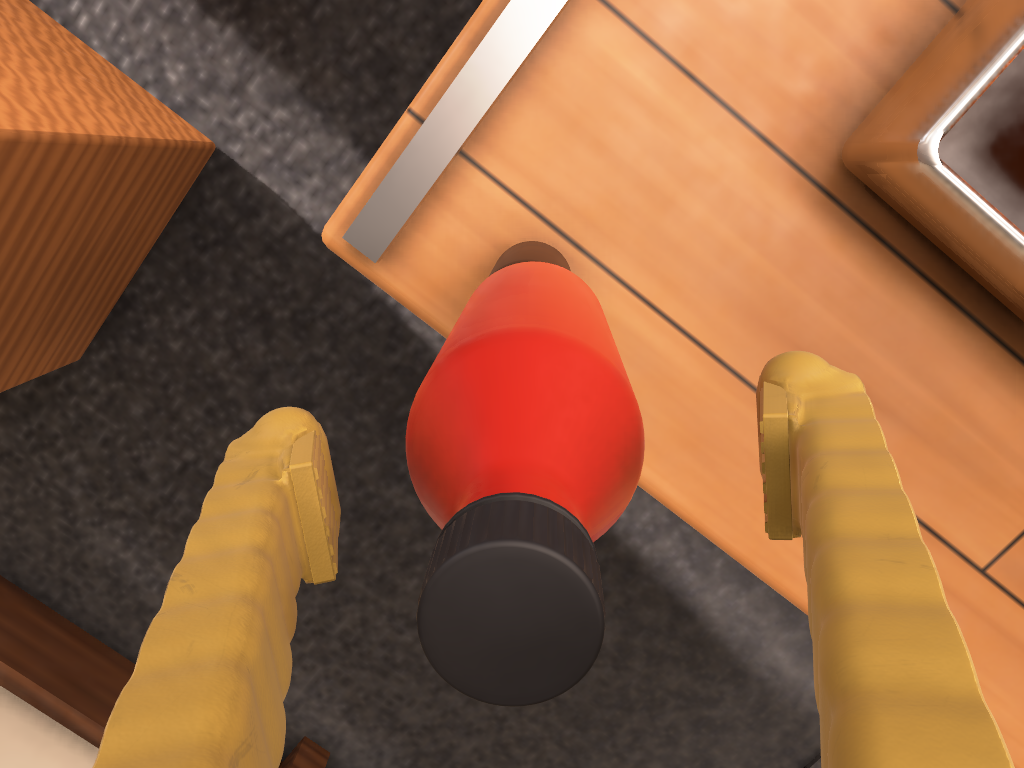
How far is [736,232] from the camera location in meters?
0.592

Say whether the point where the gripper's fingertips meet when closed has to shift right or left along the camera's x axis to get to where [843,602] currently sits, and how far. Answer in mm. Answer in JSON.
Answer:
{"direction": "right", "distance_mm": 39}

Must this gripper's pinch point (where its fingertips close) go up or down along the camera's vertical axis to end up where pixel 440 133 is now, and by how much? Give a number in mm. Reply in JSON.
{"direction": "up", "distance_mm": 194}

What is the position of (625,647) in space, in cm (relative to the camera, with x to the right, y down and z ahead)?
(23.9, 55.5, 170.4)

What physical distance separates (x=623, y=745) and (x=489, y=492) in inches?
70.43

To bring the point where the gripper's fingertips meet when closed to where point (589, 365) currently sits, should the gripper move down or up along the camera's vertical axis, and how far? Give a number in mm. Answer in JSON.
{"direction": "up", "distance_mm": 24}

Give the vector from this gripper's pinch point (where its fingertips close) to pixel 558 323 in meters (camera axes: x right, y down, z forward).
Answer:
(0.005, -0.037, 0.008)

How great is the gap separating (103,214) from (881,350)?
3.571ft

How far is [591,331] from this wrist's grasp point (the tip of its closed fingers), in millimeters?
44

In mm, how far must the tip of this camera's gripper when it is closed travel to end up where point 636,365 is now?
400

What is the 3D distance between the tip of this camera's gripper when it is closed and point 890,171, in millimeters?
383

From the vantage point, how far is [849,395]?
20.0 centimetres

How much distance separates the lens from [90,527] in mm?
1687

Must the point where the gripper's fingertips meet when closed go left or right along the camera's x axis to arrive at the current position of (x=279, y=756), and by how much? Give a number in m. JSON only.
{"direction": "left", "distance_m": 0.047}

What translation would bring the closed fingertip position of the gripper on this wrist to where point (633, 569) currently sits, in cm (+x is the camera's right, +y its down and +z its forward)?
(24.0, 36.1, 142.3)

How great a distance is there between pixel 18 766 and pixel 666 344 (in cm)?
152.9

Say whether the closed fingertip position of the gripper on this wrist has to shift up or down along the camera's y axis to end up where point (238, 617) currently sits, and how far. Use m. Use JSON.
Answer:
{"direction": "down", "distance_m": 0.019}

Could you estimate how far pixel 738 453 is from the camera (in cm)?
63.6

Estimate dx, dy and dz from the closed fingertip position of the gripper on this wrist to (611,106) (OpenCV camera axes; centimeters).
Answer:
(6.2, -21.5, 34.0)

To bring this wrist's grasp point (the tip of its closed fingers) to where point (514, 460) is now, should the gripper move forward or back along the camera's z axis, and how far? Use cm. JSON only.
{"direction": "back", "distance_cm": 5.0}
